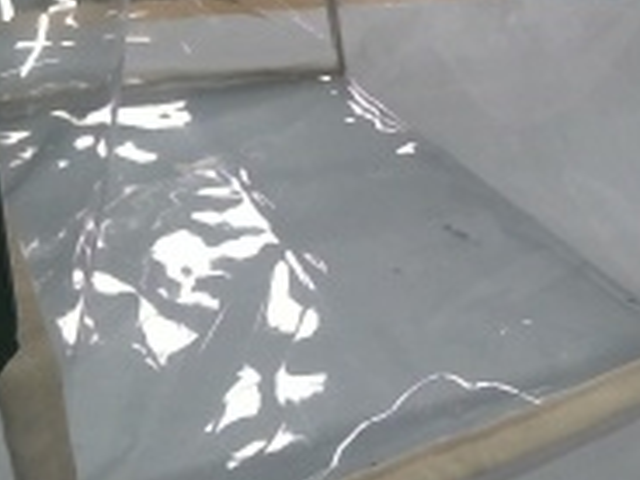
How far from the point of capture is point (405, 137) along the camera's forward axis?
1.145 ft

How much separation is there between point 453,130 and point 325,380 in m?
0.185

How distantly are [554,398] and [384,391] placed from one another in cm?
4.6

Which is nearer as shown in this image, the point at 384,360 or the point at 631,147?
the point at 384,360

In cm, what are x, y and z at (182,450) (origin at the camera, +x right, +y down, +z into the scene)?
(-3.4, 5.2, 19.2)

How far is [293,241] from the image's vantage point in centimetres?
27.0

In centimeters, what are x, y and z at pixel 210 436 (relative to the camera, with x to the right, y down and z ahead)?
(-2.8, 5.0, 19.6)

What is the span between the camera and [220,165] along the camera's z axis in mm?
309

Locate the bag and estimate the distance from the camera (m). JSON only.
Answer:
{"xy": [297, 245], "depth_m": 0.267}

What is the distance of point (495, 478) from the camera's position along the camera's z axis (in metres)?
0.188

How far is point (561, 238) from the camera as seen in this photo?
288 mm

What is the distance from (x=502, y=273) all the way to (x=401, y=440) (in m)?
0.087

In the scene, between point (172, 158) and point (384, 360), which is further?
point (172, 158)

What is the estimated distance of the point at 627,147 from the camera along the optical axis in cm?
26.6

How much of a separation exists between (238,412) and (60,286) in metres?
0.075

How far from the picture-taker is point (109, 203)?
279 millimetres

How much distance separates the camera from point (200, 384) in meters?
0.210

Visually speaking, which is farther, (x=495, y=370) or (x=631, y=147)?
(x=631, y=147)
